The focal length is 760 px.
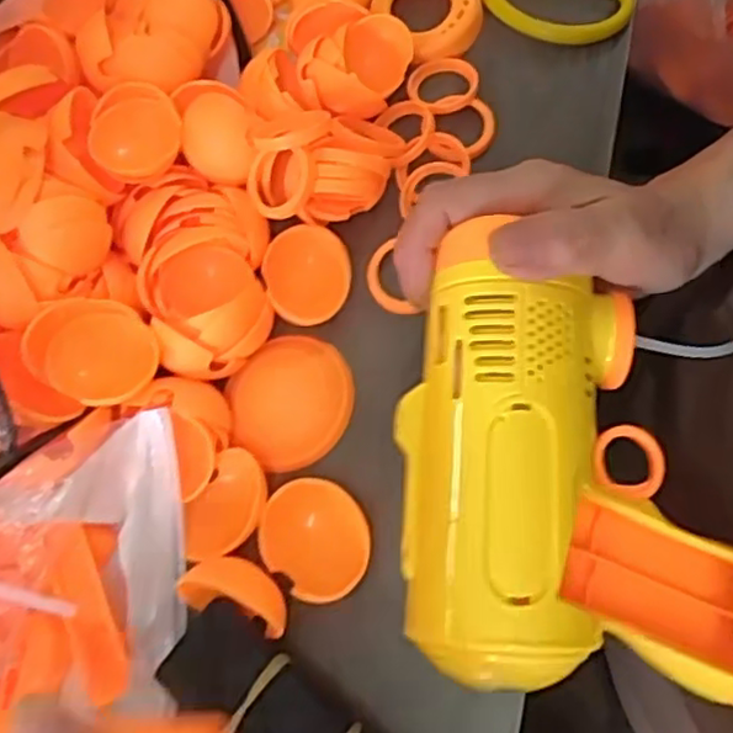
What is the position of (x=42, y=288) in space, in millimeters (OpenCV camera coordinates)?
(-120, -33, 311)

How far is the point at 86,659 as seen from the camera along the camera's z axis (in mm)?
318

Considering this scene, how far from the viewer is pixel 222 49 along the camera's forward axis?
360 mm

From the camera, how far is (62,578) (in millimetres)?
322

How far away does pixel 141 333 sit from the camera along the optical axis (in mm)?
324

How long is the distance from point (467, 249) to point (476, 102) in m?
0.128

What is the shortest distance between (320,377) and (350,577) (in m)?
0.075

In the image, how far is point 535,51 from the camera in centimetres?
35.7

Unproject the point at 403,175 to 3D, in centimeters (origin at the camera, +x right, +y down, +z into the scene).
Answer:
(1.8, -8.9, 34.6)

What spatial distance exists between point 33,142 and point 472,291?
0.179 meters

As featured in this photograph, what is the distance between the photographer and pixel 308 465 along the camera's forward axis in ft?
1.093

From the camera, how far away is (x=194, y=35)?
34.0 centimetres

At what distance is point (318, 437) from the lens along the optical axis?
33.0 centimetres

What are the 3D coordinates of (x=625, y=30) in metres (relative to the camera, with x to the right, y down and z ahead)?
(0.131, -0.168, 0.346)

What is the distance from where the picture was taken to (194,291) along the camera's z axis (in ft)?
1.082

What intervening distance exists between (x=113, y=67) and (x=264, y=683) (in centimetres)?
24.5

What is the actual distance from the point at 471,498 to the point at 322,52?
213mm
